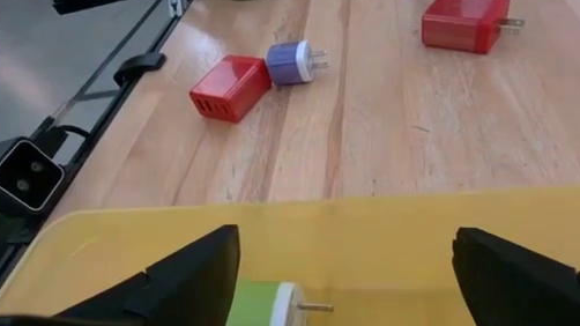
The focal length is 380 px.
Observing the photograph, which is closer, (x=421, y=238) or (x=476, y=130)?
(x=421, y=238)

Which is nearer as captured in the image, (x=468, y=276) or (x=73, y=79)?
(x=468, y=276)

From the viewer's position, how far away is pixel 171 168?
297 millimetres

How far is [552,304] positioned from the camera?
6.4 cm

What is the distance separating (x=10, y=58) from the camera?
10.104 feet

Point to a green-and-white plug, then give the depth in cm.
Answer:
(266,319), 15.9 cm

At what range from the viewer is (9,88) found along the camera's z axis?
2.70 m

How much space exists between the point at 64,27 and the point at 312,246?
12.411ft

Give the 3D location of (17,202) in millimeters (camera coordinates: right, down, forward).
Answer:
(-196, 29, 276)

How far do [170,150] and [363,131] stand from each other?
15.9cm

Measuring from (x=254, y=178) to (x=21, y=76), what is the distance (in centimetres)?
321.8

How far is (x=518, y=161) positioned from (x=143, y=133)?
11.64 inches

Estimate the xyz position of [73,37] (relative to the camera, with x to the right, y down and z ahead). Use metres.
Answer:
(-1.691, -0.979, 3.027)

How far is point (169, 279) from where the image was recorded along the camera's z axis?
0.234 feet

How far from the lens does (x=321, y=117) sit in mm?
290

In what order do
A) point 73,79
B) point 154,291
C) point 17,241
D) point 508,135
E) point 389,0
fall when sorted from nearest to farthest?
1. point 154,291
2. point 508,135
3. point 17,241
4. point 389,0
5. point 73,79

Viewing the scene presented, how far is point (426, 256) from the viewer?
16.3cm

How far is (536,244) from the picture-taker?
0.14 meters
